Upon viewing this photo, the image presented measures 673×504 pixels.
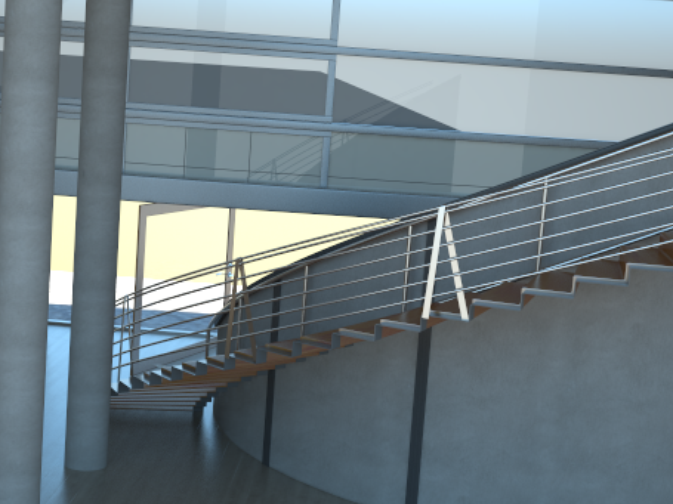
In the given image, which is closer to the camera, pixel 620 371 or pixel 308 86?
pixel 620 371

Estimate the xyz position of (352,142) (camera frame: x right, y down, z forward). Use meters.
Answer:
(0.19, -1.27, 15.19)

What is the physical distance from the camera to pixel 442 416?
10.7 m

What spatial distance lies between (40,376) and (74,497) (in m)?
2.06

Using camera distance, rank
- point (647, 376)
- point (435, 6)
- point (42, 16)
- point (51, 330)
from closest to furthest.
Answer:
point (42, 16)
point (647, 376)
point (435, 6)
point (51, 330)

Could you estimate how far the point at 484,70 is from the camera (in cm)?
1519

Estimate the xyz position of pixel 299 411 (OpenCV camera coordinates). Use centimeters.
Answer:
(-33, 142, 1168)

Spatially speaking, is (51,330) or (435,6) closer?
(435,6)

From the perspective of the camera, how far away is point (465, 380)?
10.6 m

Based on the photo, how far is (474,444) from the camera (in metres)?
10.6

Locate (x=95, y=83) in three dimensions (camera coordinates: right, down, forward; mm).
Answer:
(-2050, -1433, 11080)

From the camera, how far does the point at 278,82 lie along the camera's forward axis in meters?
15.1

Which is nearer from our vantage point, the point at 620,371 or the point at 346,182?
the point at 620,371

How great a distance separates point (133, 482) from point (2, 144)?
371 cm

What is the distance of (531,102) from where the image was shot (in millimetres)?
15313

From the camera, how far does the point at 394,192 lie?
15.1 meters

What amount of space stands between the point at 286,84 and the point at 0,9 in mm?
3427

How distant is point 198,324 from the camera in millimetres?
16338

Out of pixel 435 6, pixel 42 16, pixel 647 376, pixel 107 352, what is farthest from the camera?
pixel 435 6

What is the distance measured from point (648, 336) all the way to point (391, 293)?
210 cm

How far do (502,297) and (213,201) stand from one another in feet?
20.3

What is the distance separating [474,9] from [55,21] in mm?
7259

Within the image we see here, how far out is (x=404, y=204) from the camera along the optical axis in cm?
1504
